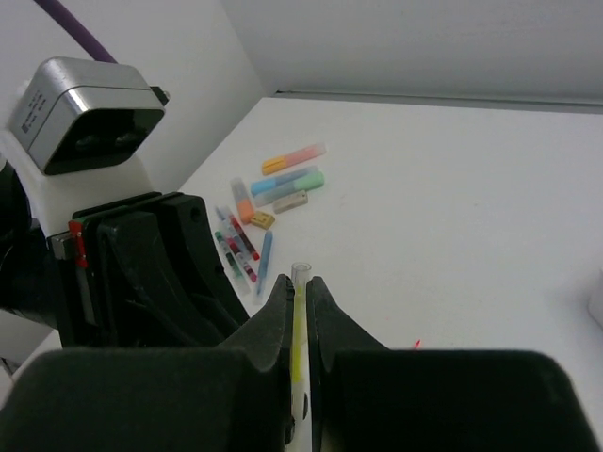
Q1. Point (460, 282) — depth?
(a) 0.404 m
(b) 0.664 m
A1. a

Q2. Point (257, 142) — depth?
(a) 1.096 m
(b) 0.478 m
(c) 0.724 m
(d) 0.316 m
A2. c

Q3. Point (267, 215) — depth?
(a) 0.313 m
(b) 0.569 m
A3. b

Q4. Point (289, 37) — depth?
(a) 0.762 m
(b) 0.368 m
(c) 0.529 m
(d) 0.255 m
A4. a

